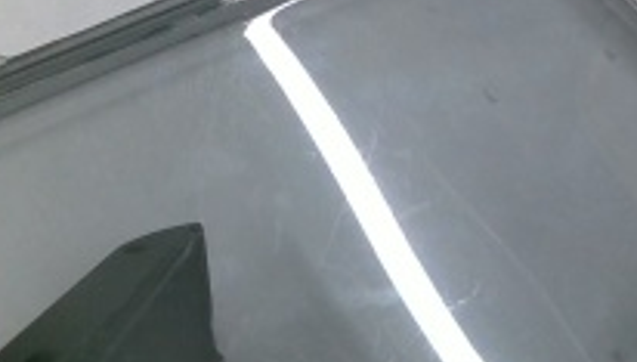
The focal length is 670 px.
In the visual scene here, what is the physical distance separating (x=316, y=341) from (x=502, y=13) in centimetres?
7.8

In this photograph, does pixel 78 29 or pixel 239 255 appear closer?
pixel 239 255

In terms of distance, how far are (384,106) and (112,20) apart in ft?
0.200

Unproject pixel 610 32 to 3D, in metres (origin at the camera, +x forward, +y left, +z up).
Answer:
(0.133, -0.060, 0.031)

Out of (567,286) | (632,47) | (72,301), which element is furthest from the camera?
(632,47)

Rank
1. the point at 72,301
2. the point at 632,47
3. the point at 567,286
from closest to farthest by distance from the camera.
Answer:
the point at 72,301
the point at 567,286
the point at 632,47

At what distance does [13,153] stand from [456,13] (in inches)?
3.50

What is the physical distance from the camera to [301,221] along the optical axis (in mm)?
117

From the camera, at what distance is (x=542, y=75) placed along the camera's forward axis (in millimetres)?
129

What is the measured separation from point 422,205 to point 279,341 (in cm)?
3.4

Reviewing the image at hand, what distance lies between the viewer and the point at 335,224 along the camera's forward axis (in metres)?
0.116

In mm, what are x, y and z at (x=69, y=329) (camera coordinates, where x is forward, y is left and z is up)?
(64, 22, -14)

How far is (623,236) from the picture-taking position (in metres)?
0.109

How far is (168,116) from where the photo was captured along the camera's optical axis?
5.19 inches

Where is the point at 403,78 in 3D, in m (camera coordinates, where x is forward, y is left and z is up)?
(0.132, -0.017, 0.020)

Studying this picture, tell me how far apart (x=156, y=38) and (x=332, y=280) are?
64 mm

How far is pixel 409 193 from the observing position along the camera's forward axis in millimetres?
118

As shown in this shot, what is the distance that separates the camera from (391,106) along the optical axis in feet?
0.421

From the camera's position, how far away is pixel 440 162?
121 mm

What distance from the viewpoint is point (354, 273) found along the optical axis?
111mm

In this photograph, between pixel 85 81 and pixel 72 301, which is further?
pixel 85 81

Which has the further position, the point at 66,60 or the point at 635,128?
the point at 66,60
